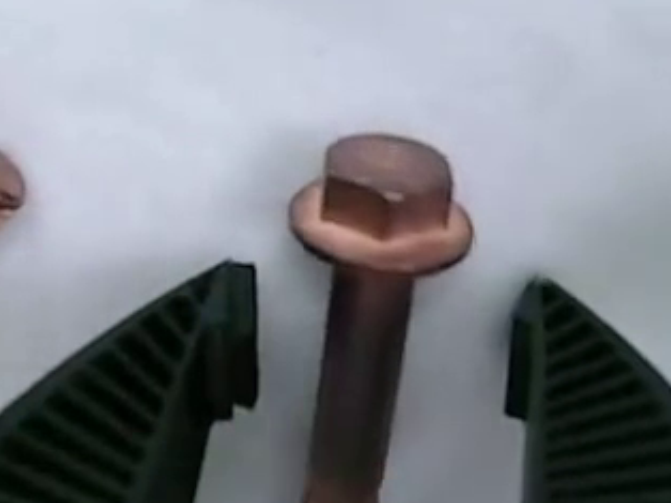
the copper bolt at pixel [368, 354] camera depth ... 4.9 in
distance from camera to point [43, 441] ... 3.9 in
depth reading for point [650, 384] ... 4.2 in
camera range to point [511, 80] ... 4.7 in
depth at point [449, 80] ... 4.7 in
